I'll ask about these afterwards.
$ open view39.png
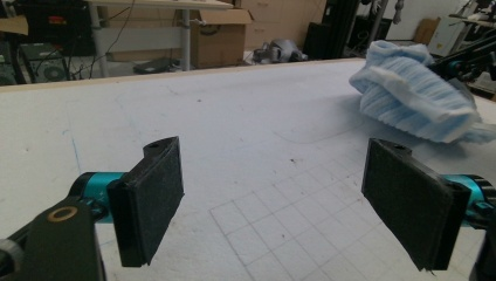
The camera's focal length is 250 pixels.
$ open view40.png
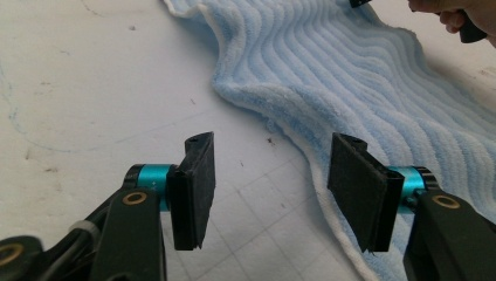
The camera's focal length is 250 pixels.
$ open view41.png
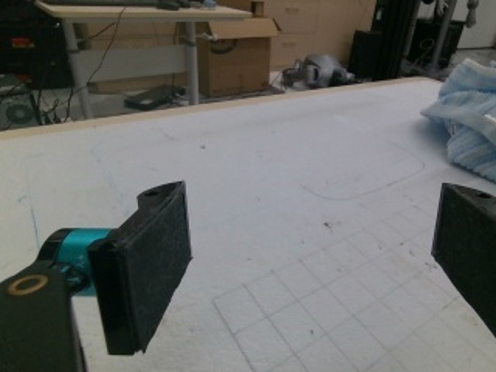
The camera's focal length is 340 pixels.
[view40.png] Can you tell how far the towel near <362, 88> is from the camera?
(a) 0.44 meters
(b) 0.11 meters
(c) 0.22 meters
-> (c)
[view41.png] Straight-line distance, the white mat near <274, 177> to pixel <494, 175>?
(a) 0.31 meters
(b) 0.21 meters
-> (b)
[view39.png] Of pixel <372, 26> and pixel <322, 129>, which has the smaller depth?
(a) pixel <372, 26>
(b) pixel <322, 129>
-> (b)
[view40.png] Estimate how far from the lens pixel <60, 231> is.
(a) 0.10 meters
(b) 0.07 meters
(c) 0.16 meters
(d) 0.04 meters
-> (a)
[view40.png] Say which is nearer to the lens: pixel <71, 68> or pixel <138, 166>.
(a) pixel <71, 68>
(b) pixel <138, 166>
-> (b)
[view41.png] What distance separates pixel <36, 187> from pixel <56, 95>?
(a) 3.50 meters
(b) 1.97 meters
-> (b)
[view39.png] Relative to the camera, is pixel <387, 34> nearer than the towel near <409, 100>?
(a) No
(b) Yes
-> (a)
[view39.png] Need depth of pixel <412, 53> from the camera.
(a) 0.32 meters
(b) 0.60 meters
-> (a)
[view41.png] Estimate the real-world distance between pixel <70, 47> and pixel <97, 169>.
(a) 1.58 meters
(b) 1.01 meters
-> (a)
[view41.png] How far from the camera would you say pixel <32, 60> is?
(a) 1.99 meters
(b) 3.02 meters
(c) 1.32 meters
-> (a)
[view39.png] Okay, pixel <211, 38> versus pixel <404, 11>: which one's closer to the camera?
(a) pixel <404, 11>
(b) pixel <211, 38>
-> (b)
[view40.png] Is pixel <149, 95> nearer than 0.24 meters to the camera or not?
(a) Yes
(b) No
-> (a)
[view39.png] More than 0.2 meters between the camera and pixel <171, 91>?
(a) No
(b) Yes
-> (b)
